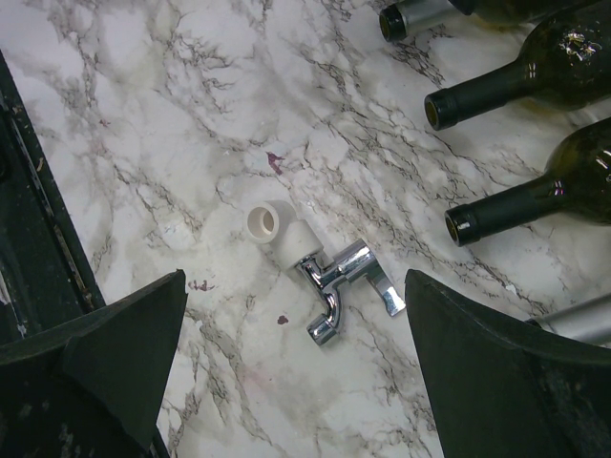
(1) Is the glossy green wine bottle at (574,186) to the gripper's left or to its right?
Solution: Easy: right.
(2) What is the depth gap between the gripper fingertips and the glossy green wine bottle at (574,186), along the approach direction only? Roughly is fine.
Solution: Roughly 10 cm.
